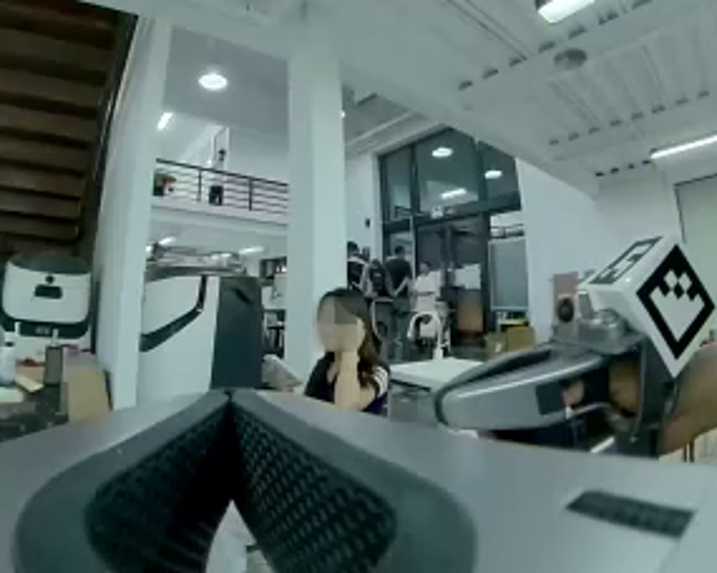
> point column 313, row 46 vs point column 119, row 383, which is further away
A. point column 119, row 383 B. point column 313, row 46
B
> How far away from the viewer does point column 194, row 280 sit?
A. 3.9 ft B. 15.7 ft C. 9.9 ft D. 6.3 ft
D
> Which one is closer up, point column 562, row 209 or point column 250, row 287?
A. point column 250, row 287 B. point column 562, row 209
A
> Please report the distance between the lens and point column 200, row 330.
A. 1.9 ft B. 2.8 ft C. 6.2 ft D. 4.2 ft
C
